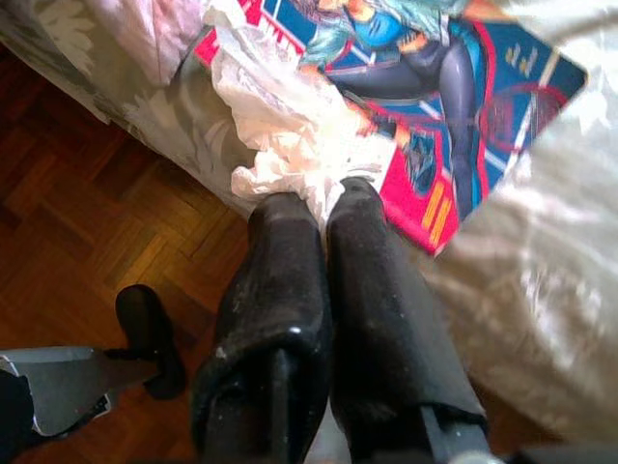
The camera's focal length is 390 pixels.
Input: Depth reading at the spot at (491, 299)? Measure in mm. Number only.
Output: 272
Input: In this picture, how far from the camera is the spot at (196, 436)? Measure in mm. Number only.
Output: 68
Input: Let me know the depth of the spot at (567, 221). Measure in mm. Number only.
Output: 254
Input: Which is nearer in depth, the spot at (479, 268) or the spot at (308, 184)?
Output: spot at (308, 184)
